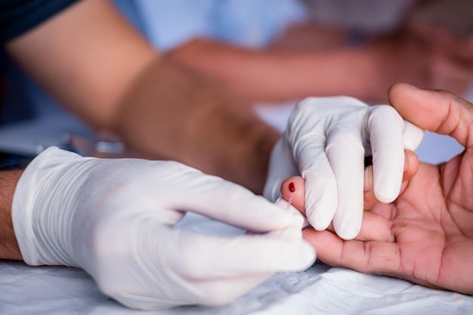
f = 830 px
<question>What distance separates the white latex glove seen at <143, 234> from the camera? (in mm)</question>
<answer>519 mm.</answer>
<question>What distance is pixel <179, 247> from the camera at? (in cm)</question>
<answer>50.4 cm.</answer>
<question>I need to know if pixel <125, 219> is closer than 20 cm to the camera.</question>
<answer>No.</answer>
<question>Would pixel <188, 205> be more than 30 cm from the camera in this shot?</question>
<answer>Yes.</answer>
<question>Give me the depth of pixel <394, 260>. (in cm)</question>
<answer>59.7 cm.</answer>
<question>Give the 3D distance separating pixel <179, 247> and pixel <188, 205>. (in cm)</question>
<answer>4.0 cm.</answer>
